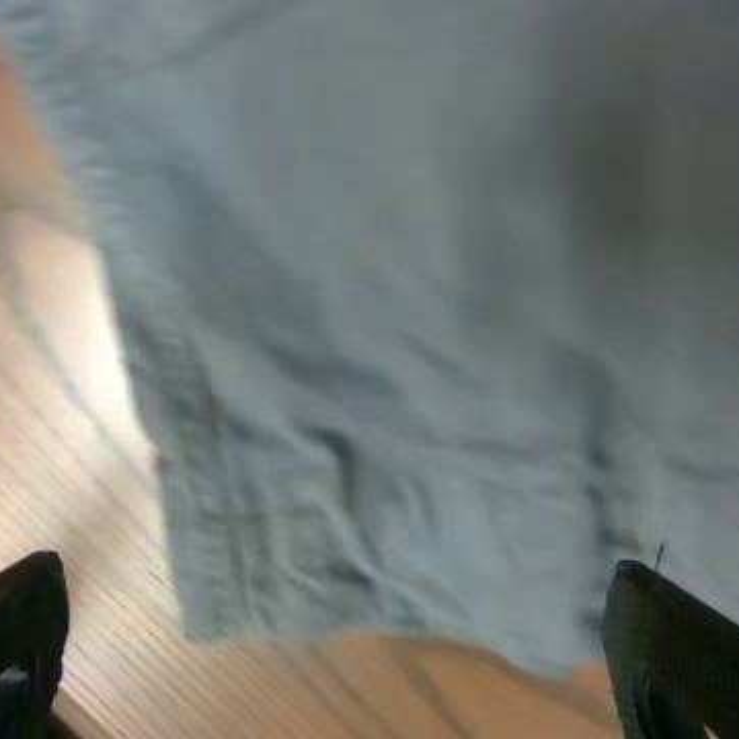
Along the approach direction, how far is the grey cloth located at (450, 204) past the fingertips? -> It's 10.4 cm.
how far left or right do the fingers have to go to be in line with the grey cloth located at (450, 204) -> Roughly 2.9 cm right.
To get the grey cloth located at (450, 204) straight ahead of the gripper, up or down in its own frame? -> Go up.
